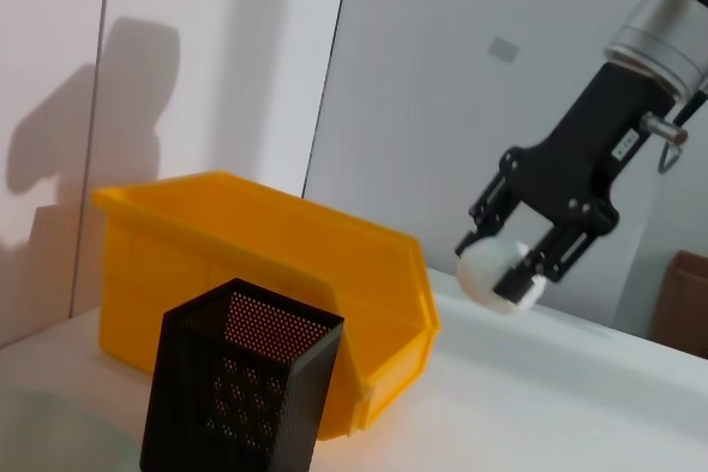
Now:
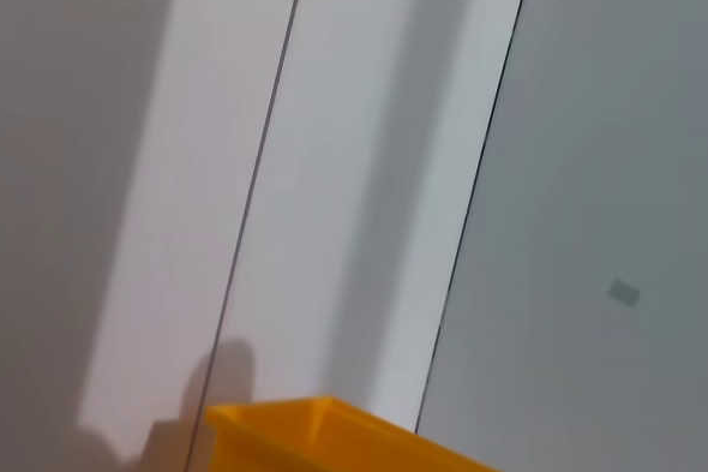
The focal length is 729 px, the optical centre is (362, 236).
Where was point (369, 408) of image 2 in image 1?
[258, 179]
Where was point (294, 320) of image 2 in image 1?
[173, 94]
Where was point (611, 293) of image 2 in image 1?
[491, 52]
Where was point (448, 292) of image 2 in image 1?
[330, 56]
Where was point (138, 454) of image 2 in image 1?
[25, 240]
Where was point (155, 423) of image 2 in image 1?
[39, 209]
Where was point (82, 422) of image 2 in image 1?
out of view
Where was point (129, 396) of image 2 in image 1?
[4, 184]
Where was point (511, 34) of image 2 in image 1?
out of view
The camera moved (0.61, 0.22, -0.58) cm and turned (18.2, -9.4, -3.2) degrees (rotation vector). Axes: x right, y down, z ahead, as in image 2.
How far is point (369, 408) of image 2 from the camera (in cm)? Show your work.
Match in image 1: (258, 179)
Lens distortion: small
Without the rotation = (258, 179) rotated by (-18.2, 9.4, 3.2) degrees = (375, 411)
Parallax in x = 375 - 369 = 6 px, too small to triangulate
Estimated depth ≈ 77.7 cm
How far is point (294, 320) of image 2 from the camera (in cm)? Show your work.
Match in image 1: (173, 94)
Lens distortion: small
Without the rotation = (173, 94) rotated by (-18.2, 9.4, 3.2) degrees = (300, 322)
Parallax in x = 300 - 294 = 6 px, too small to triangulate
Estimated depth ≈ 61.8 cm
